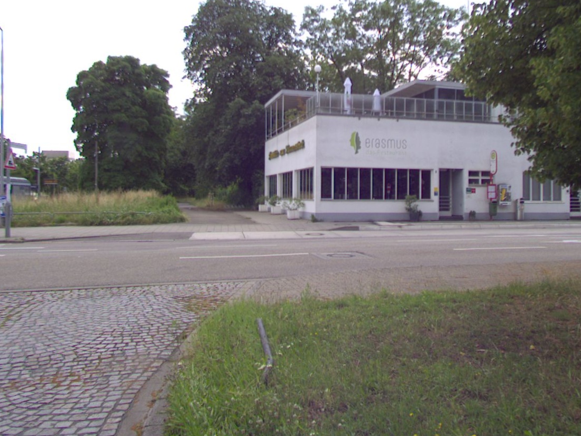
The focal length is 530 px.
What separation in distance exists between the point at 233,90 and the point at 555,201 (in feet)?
75.9

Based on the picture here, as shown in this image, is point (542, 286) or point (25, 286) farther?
point (25, 286)

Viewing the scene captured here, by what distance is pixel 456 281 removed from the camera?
909 cm

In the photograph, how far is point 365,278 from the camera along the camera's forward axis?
30.8ft

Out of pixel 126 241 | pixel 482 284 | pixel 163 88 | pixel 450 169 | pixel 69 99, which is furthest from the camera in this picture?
pixel 163 88

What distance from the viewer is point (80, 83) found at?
66.8 meters

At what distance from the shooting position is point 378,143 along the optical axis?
83.0 feet

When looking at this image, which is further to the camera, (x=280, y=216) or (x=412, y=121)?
(x=280, y=216)

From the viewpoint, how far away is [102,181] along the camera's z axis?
2659 inches

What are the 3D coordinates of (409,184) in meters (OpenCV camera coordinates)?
(5.91, -1.60, 25.90)

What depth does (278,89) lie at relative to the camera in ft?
127

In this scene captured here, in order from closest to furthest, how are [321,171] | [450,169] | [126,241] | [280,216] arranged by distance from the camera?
[126,241] → [321,171] → [450,169] → [280,216]

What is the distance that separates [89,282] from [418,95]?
24.3 meters

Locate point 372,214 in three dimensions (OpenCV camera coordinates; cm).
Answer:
(396, -18, 2529)

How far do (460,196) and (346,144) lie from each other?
22.0 ft

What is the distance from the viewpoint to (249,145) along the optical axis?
3775 cm

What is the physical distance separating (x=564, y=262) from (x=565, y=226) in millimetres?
16406

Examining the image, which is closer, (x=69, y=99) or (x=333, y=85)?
(x=333, y=85)

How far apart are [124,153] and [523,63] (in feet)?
216

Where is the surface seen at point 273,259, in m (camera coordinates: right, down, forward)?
(-0.42, 0.98, 13.24)

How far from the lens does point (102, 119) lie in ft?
220

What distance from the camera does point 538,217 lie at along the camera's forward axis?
27.5 m

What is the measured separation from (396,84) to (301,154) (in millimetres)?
26216
